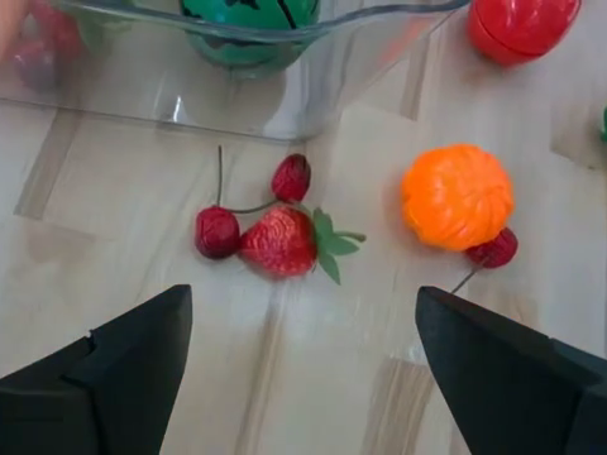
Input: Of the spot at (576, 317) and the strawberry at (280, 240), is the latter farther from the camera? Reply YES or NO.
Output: NO
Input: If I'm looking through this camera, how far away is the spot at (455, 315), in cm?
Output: 9.0 centimetres
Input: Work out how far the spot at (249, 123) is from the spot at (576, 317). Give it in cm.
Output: 20.7 centimetres
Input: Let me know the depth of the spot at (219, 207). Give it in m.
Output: 0.184 metres
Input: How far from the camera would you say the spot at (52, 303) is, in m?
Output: 0.161 metres
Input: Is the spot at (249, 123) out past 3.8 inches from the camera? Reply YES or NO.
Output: YES
